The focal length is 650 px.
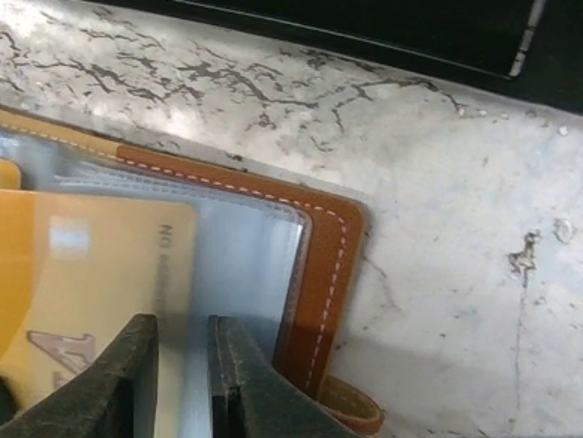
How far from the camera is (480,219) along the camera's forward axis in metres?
0.134

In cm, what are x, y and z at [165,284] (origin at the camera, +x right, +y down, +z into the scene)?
(-3.0, 1.5, 15.0)

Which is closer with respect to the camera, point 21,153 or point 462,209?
point 462,209

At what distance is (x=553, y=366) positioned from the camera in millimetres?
135

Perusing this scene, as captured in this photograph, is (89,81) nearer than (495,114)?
No

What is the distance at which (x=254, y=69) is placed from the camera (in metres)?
0.144

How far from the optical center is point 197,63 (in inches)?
5.81

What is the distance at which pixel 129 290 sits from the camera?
0.496ft

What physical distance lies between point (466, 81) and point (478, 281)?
5.1cm

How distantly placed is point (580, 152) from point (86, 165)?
0.105m

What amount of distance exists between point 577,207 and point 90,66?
11.2 cm

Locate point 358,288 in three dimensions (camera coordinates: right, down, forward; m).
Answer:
(0.014, 0.015, 0.145)

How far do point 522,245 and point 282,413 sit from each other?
2.66 inches

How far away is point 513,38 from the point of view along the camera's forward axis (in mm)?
93

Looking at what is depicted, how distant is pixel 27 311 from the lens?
149 mm

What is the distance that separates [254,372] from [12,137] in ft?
0.310

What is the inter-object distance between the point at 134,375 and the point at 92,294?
54mm

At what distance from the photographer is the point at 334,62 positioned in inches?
5.43

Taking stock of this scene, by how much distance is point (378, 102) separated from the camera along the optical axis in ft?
0.447

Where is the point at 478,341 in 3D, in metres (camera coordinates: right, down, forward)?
(0.038, 0.025, 0.139)
